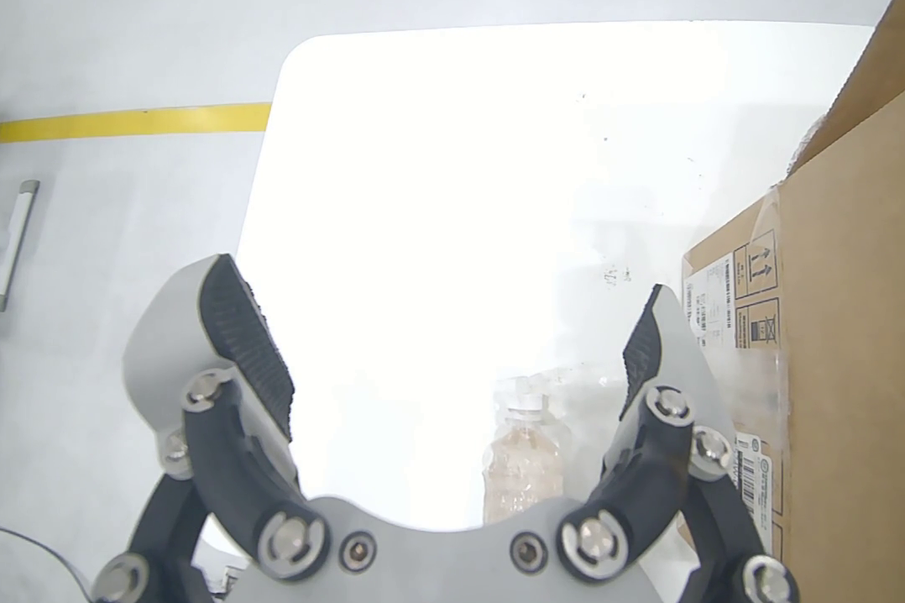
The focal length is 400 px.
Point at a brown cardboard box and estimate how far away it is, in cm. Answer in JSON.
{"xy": [886, 238], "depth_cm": 13.6}
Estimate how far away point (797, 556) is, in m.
0.17
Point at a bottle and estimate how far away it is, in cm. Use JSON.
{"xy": [524, 473], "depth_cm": 32.0}
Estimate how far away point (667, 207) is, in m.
0.38
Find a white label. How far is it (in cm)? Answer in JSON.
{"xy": [710, 288], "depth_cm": 29.3}
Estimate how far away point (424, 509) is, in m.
0.36
